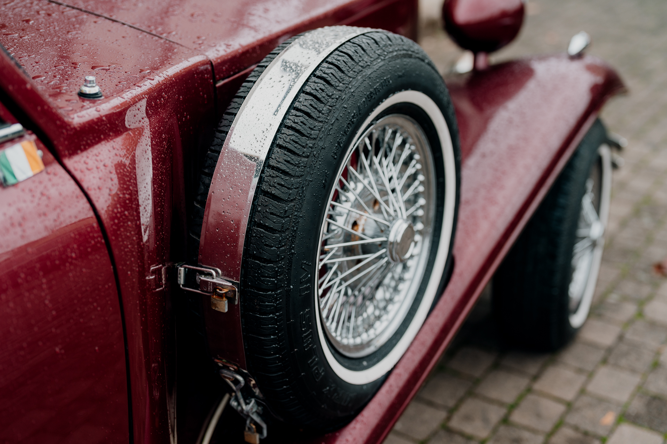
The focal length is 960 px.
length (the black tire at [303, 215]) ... 2 ft
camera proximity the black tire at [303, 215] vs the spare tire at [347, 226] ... the black tire
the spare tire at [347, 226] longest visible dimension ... 2 ft
